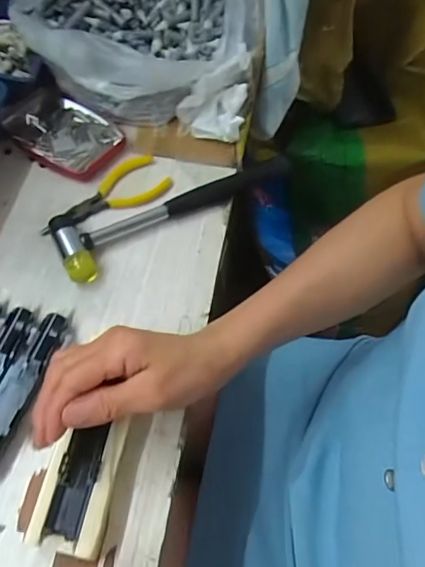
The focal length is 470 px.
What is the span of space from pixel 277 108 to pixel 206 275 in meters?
0.217

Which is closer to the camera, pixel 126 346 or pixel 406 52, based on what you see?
pixel 126 346

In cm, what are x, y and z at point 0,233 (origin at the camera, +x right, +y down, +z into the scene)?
(-19.3, -4.6, 42.1)

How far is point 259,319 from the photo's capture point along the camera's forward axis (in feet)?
1.080

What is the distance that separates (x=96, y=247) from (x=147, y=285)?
0.056m

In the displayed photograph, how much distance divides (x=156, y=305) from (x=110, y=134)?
197 mm

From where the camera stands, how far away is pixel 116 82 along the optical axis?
0.439 m

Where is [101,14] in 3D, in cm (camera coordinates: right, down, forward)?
(-12.1, -29.3, 49.1)

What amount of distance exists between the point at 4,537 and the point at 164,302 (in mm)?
196

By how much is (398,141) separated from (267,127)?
18.8 cm

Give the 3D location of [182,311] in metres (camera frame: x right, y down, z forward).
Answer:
(-0.026, 0.023, 0.395)

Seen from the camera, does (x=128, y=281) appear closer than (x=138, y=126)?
Yes

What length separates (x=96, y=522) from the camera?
1.003 ft

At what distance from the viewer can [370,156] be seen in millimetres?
590

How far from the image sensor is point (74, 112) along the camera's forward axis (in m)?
0.486

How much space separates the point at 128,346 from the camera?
0.287 m

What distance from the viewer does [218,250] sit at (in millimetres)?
422

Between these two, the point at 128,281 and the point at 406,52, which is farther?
the point at 406,52

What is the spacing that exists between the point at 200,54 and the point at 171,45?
0.176 feet

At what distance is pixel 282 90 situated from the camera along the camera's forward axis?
47.9 centimetres

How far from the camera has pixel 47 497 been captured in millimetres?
307

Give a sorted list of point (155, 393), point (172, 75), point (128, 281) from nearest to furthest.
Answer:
point (155, 393)
point (128, 281)
point (172, 75)

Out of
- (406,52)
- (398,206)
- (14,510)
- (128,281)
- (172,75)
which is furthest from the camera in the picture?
(406,52)
